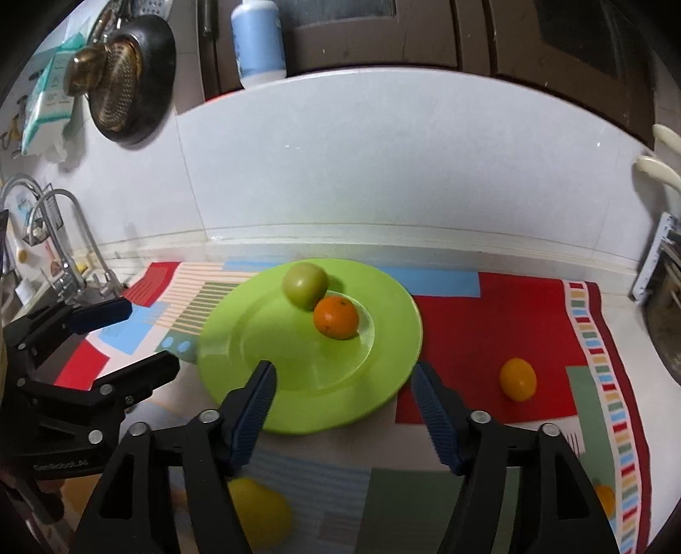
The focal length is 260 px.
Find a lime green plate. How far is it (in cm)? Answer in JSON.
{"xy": [332, 383], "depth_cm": 20.7}
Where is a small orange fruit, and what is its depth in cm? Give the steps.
Position in the image: (336, 318)
Edge pixels: (313, 312), (358, 321)
Span in the image = sqrt((358 - 313)**2 + (321 - 312)**2) = 46 px
True span ~ 4.2 cm
Depth = focal length * true span / span in the image = 260 * 4.2 / 46 = 23.7 cm
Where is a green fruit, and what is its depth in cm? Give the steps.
Position in the image: (306, 281)
Edge pixels: (293, 304), (316, 265)
Span in the image = sqrt((316 - 293)**2 + (304 - 265)**2) = 45 px
True span ~ 4.8 cm
Depth = focal length * true span / span in the image = 260 * 4.8 / 45 = 27.7 cm
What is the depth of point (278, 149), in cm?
26.6
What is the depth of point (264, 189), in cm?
30.3
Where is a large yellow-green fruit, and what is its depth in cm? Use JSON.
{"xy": [254, 508], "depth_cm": 10.0}
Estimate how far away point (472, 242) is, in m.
0.288
